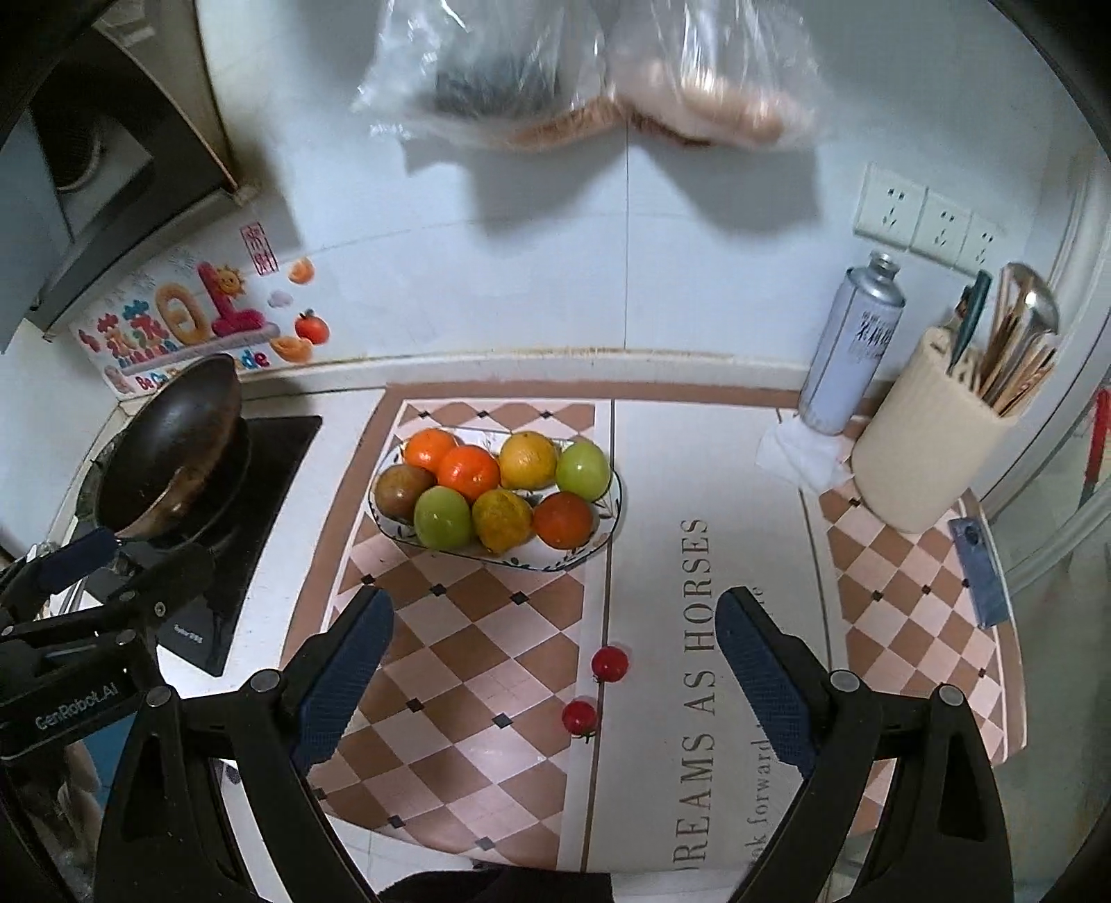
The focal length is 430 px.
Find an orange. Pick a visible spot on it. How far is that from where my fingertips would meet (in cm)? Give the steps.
Where the fingertips would meet: at (556, 589), depth: about 12.9 cm
Orange: at (561, 519), depth: about 38.7 cm
Forward = object depth - fingertip depth = 38.7 - 12.9 = 25.8 cm
Right of the fingertips: about 0.7 cm
Down from the fingertips: about 0.7 cm
Total distance = sqrt(forward^2 + right^2 + down^2) = sqrt(25.8^2 + 0.7^2 + 0.7^2) = 25.8 cm
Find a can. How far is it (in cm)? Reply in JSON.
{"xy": [869, 302], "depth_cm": 33.6}
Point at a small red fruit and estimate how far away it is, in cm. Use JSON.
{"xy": [611, 663], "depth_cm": 33.6}
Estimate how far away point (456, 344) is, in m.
0.557
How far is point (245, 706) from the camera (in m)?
0.057
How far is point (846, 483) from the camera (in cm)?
44.3
